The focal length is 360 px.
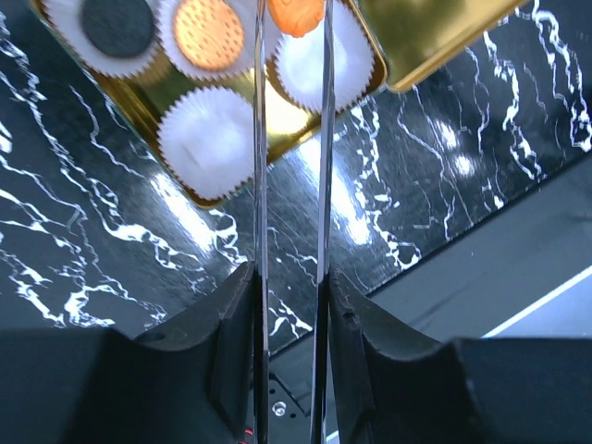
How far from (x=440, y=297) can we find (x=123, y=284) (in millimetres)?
307

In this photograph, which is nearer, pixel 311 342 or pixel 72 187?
pixel 72 187

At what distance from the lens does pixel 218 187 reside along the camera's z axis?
27.2 cm

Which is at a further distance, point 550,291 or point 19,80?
point 550,291

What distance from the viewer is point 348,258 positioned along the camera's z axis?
345mm

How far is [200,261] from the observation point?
1.047 feet

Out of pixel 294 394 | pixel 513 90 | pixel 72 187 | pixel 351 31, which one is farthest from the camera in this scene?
pixel 294 394

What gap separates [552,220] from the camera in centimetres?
37.1

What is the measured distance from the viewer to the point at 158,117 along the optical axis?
26.2 cm

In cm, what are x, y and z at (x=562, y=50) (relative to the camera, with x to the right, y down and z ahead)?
(24.1, -15.9, 32.4)

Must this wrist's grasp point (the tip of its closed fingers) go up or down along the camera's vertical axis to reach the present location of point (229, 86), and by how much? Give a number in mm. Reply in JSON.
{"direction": "up", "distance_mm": 118}

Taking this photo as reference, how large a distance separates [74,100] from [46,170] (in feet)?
0.193

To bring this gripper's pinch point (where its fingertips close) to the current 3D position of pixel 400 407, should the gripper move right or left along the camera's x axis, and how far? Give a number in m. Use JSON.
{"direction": "right", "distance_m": 0.016}

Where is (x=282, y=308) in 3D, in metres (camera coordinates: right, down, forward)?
(-0.014, 0.080, 0.347)

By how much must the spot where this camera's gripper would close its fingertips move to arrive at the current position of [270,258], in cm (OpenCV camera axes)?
(-2.3, 1.1, 18.1)

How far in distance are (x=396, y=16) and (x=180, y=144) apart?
20.0 cm

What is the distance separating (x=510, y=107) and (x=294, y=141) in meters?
0.211

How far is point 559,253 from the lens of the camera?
0.384 meters

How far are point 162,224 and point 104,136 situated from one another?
0.081m

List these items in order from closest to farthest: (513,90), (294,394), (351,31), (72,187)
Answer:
(351,31) → (72,187) → (513,90) → (294,394)

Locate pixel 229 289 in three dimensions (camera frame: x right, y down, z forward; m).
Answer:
(-0.020, 0.019, 0.108)

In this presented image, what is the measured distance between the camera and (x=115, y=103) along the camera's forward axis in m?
0.231

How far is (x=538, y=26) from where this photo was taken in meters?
0.314

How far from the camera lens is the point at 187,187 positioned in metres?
0.267

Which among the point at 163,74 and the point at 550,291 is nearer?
the point at 163,74

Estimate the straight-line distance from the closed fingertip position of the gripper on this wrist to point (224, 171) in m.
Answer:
0.144

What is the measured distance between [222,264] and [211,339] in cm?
26.1
